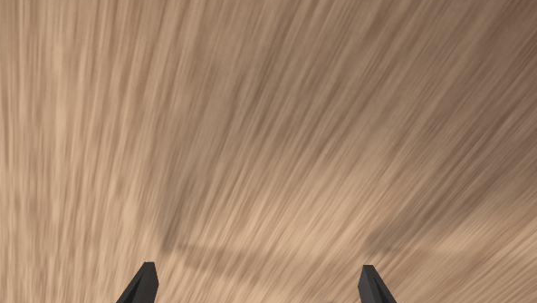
camera-to-point (404, 206) distance: 5.5 in
point (383, 64) camera range: 4.2 in
point (46, 109) distance from viewpoint: 4.5 in
